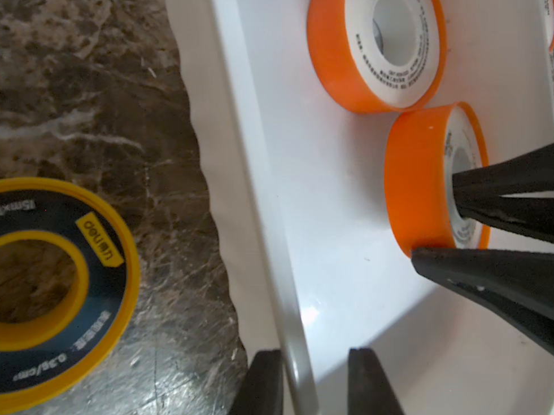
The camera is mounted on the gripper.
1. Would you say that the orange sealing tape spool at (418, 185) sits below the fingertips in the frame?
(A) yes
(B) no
(B)
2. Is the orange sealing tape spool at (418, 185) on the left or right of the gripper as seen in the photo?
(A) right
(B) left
(A)
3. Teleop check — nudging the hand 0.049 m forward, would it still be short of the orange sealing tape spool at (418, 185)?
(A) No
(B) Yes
(B)
